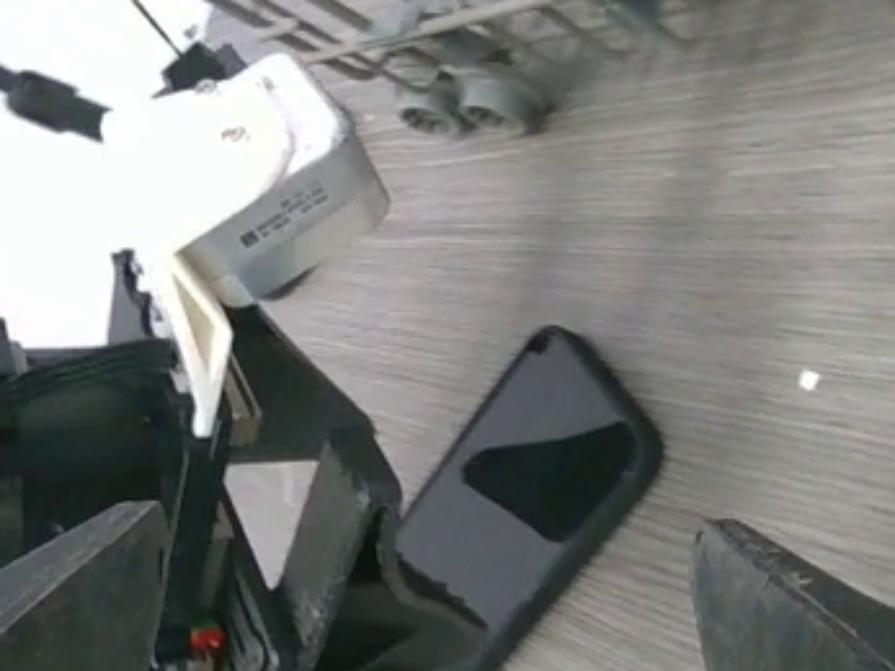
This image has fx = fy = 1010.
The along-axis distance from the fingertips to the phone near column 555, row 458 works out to 12.1cm.
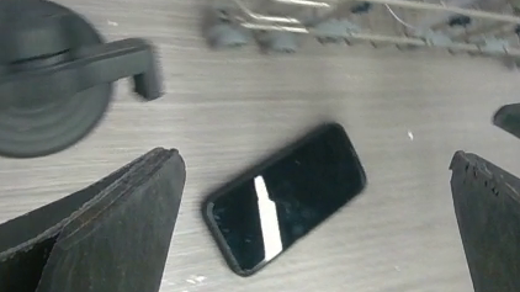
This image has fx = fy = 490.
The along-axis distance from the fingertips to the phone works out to 11.8cm.
